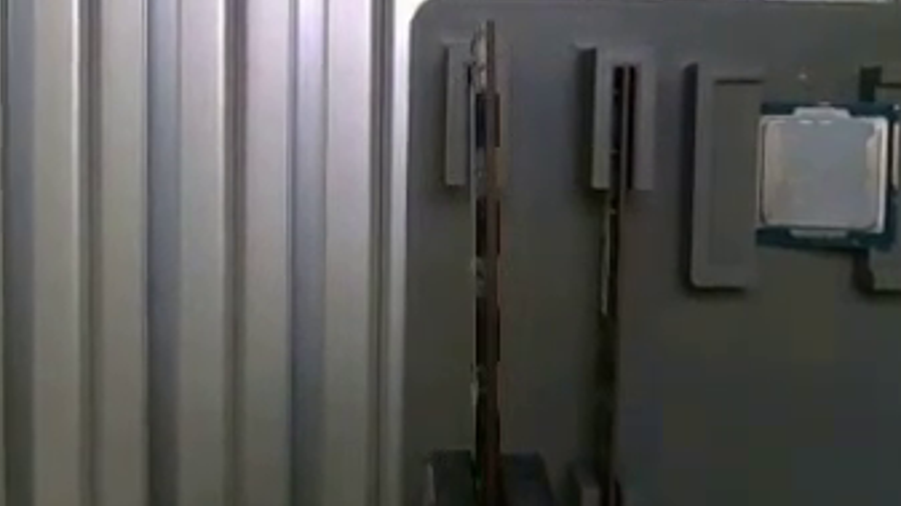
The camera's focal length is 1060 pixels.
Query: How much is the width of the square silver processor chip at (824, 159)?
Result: approximately 0.032 m
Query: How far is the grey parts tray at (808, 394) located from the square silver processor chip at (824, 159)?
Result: approximately 0.064 m
